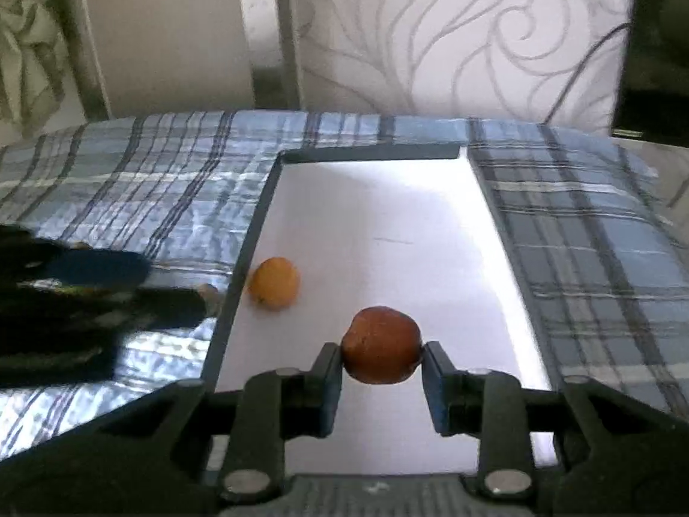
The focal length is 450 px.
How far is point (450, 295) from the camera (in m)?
0.300
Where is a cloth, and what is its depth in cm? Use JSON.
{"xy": [132, 176], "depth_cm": 46.3}
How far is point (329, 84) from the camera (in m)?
0.646
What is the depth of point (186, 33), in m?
0.557
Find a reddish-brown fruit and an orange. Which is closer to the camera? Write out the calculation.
Reddish-brown fruit: pixel (381, 345), depth ~ 13.5 cm
Orange: pixel (276, 282), depth ~ 28.1 cm
Depths: 13.5 < 28.1
Closer to the camera: reddish-brown fruit
